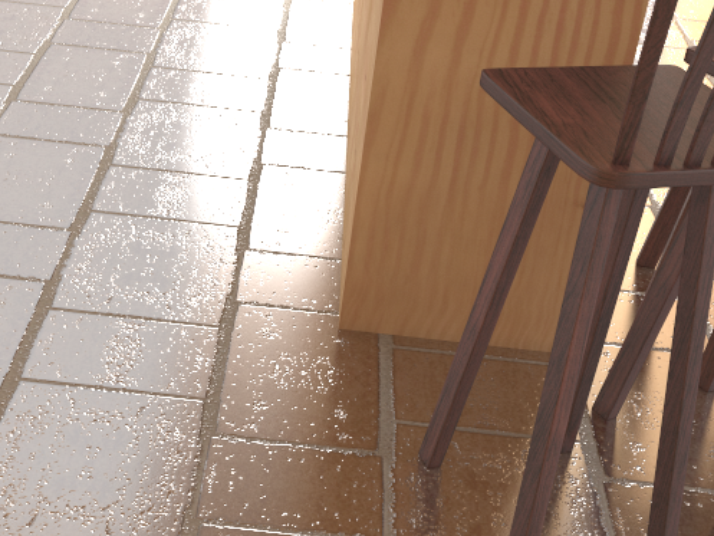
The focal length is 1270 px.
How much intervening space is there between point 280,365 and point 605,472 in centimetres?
75

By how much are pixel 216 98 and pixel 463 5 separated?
66.8 inches

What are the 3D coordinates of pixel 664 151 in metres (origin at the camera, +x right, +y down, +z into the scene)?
(0.45, -0.17, 1.94)

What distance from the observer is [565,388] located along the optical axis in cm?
216

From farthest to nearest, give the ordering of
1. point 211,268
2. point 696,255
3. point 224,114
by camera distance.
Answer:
point 224,114 > point 211,268 > point 696,255

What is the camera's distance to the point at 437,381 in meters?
2.92

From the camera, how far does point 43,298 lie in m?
3.02

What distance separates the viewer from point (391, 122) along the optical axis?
2807 mm

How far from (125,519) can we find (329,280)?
3.47 ft

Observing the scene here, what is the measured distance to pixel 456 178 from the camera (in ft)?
9.42

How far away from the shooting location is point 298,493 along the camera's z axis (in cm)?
251

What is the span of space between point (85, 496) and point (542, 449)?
2.87ft

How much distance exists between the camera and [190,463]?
100 inches

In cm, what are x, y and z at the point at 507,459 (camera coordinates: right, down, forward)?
(32, 40, 269)

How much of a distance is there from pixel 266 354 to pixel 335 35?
227cm

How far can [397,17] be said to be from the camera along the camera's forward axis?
2693mm

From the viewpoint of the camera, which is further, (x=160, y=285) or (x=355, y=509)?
(x=160, y=285)

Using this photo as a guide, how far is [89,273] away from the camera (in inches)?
124

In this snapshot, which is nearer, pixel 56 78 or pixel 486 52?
pixel 486 52

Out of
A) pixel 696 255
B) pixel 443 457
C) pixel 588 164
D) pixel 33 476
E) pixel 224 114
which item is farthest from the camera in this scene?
pixel 224 114

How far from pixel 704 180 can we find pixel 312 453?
103 centimetres

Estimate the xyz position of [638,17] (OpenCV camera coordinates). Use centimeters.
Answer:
(58, -51, 269)

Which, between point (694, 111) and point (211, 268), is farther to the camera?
point (211, 268)
